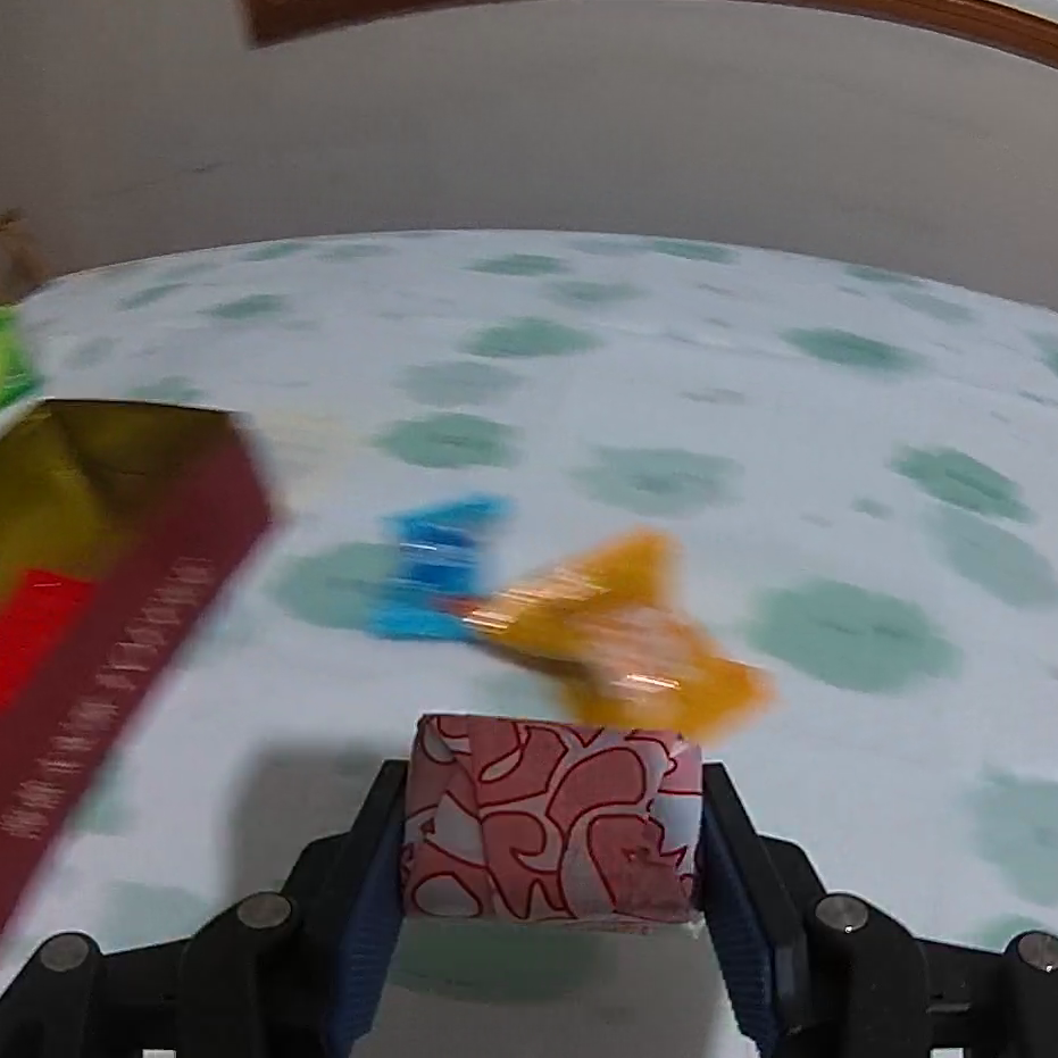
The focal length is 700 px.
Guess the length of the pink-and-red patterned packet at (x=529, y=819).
2 inches
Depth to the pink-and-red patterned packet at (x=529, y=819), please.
4 inches
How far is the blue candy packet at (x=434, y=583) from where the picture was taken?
9 inches
